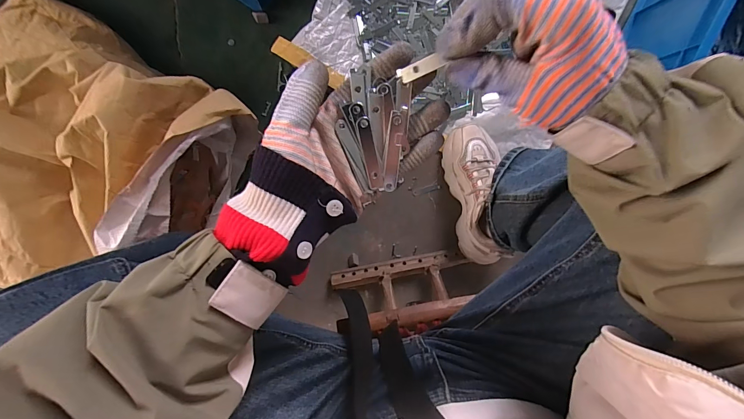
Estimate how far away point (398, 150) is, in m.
0.244
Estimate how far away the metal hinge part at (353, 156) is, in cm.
24.7
